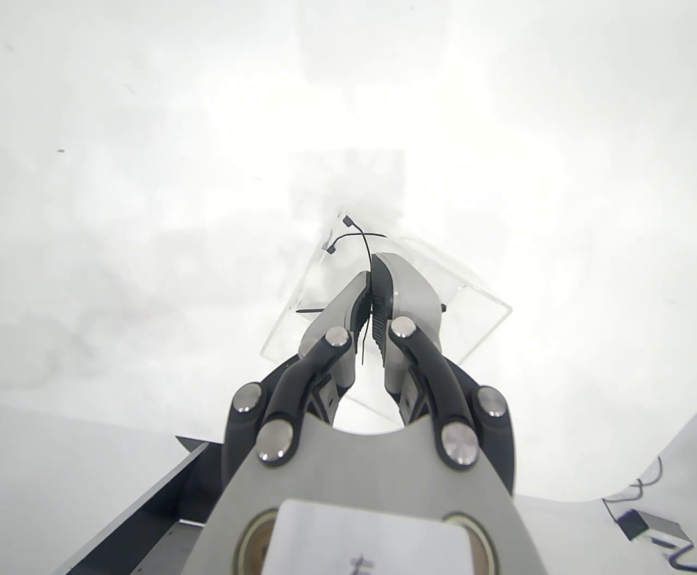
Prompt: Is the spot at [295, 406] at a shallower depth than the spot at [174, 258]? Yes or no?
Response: Yes.

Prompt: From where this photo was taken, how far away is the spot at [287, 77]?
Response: 12.3 centimetres.

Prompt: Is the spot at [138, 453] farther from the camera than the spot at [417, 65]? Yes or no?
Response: Yes.

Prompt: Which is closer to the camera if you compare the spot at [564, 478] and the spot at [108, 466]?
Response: The spot at [564, 478].

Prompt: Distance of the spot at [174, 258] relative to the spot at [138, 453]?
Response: 185.4 centimetres.

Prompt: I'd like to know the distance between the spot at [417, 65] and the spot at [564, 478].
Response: 33.1 centimetres.

